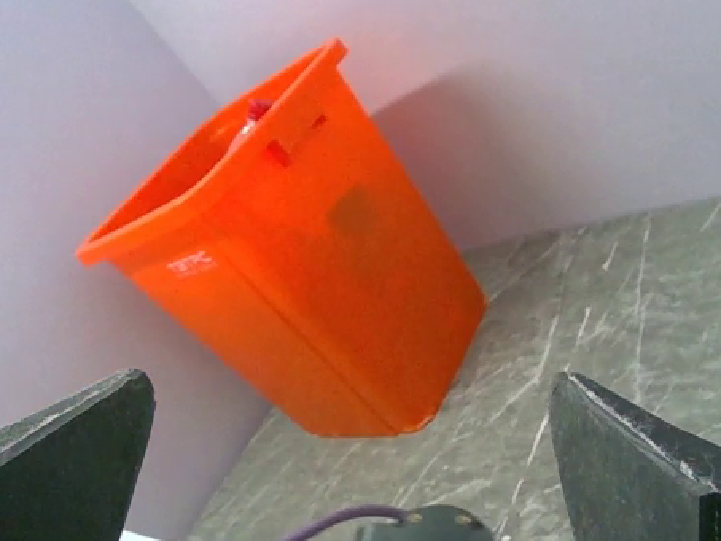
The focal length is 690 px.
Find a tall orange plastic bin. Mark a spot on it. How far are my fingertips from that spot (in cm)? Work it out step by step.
Where the fingertips would meet: pixel (350, 386), depth ≈ 14.9 cm
Tall orange plastic bin: pixel (277, 237), depth ≈ 67.6 cm
Ahead = object depth - fingertip depth = 67.6 - 14.9 = 52.7 cm
Right of the fingertips ≈ -9.1 cm
Down from the fingertips ≈ -7.9 cm
Distance = sqrt(ahead^2 + right^2 + down^2) = sqrt(52.7^2 + (-9.1)^2 + (-7.9)^2) = 54.1 cm
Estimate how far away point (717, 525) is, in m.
0.076
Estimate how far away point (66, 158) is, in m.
0.916
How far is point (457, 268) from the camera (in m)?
0.870
